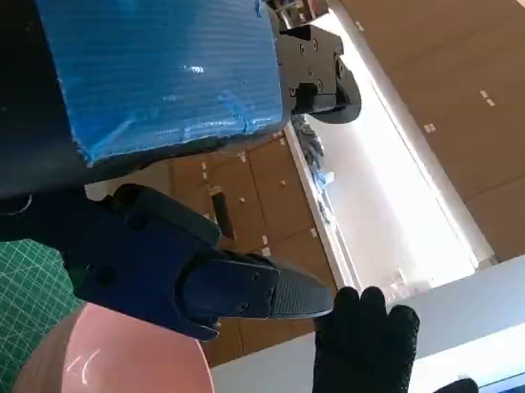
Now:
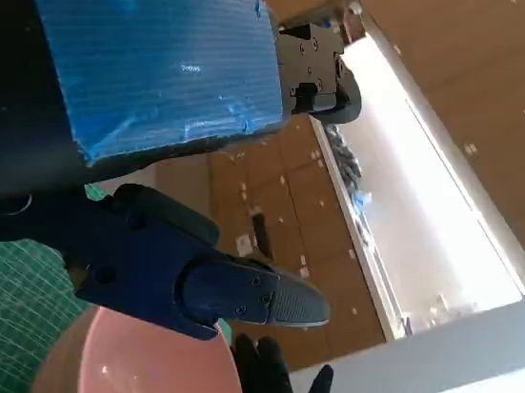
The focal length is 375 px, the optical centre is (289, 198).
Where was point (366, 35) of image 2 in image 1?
[329, 11]
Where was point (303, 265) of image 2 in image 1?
[265, 244]
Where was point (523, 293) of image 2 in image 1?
[476, 267]
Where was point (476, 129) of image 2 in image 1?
[435, 108]
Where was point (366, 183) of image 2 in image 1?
[328, 162]
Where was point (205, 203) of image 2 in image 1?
[163, 183]
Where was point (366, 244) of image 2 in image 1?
[328, 222]
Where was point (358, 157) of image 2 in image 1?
[321, 135]
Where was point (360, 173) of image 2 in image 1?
[323, 152]
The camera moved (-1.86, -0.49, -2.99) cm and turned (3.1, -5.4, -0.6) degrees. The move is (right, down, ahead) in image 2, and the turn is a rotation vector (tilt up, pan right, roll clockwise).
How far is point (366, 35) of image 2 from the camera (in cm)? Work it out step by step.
Match in image 1: (329, 11)
Lens distortion: small
Corrected for the turn = (329, 11) rotated by (-3.1, 5.4, 0.6) degrees = (366, 34)
Parallax in y = 34 - 35 = -1 px, too small to triangulate
Depth ≈ 315.1 cm
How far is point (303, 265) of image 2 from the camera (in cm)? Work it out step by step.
Match in image 1: (265, 244)
Lens distortion: small
Corrected for the turn = (265, 244) rotated by (-3.1, 5.4, 0.6) degrees = (300, 265)
Parallax in x = 300 - 303 = -3 px, too small to triangulate
Depth ≈ 193.8 cm
